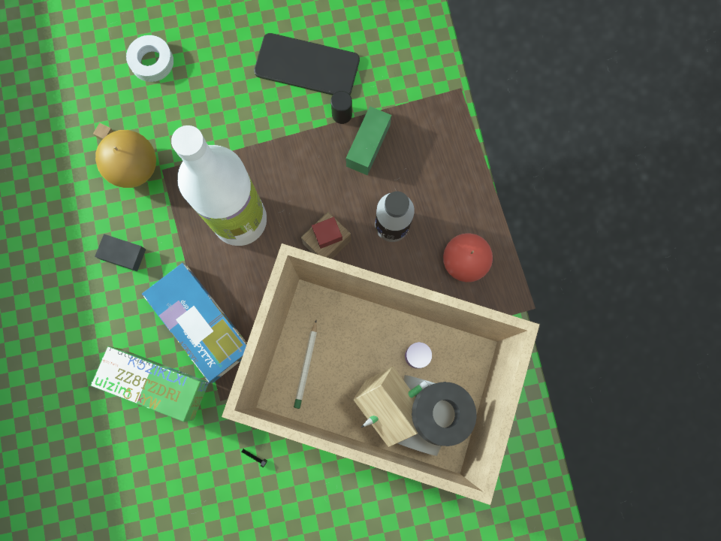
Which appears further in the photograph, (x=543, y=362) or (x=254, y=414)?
(x=543, y=362)

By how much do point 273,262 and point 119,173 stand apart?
23.1 centimetres

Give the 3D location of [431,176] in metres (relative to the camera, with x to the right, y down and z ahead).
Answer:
(0.099, -0.131, 0.969)

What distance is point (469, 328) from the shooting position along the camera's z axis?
88.9 centimetres

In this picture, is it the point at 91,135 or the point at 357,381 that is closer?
the point at 357,381

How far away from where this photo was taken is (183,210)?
958 mm

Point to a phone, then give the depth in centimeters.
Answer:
(306,64), 98.9 centimeters

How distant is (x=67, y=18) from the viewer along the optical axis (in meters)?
1.01

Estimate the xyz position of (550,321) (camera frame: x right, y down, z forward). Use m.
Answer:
(0.498, 0.133, 1.808)

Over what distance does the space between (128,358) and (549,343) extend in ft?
3.99

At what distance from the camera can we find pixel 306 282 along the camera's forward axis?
938mm

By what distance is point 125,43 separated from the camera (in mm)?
1001

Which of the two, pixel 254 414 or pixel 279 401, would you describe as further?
pixel 279 401

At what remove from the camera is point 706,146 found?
6.217ft

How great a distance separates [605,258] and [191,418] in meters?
1.31

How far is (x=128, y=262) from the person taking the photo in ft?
3.03

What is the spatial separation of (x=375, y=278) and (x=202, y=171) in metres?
0.22

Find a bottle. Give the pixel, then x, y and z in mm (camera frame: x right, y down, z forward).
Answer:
(393, 216), at (41, -66, 853)

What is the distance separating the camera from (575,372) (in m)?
1.78
